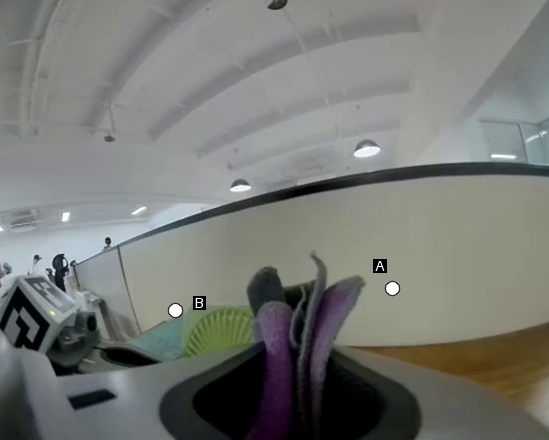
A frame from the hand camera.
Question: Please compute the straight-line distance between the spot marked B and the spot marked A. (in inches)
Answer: Approximately 20.0 inches

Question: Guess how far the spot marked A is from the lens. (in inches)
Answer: Approximately 8.3 inches

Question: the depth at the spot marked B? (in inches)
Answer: Approximately 16.9 inches

